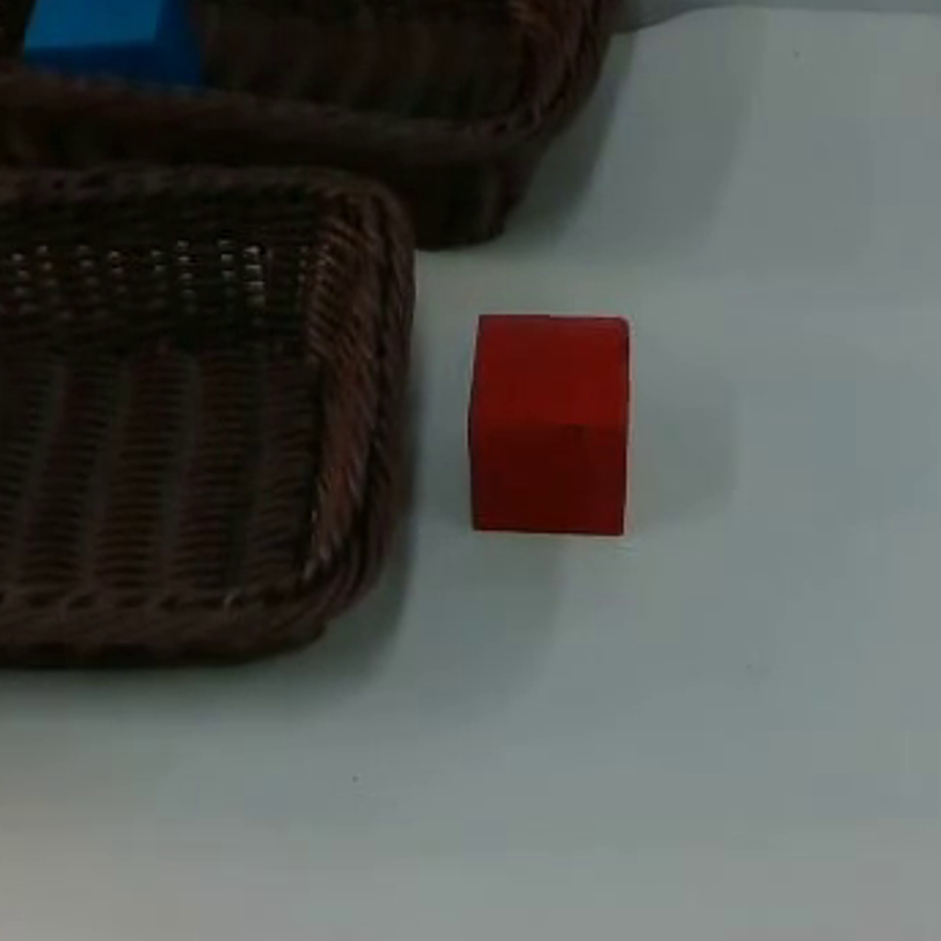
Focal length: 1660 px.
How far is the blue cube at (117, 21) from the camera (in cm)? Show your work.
True size ≈ 5.8 cm
Edge pixels: (31, 21), (192, 21)
Apparent size = 192 - 31 = 161 px
Distance = focal length × true size / apparent size = 1660 × 5.8 / 161 = 59.8 cm
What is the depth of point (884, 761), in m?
0.46
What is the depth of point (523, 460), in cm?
50.0
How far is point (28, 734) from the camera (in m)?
0.48
